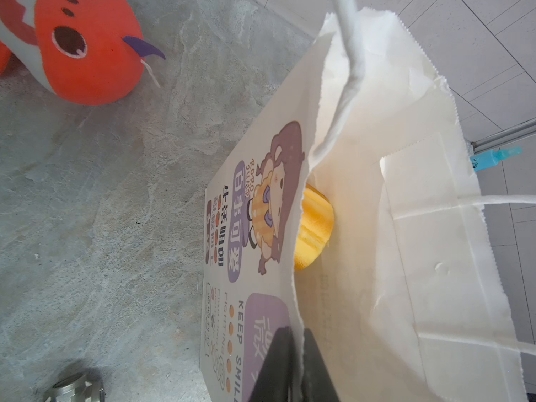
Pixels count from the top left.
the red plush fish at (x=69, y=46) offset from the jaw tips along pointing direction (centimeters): 19.2
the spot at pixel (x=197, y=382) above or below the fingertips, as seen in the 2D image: below
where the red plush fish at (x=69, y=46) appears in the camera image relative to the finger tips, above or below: above
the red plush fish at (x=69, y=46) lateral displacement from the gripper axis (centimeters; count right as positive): -19.8
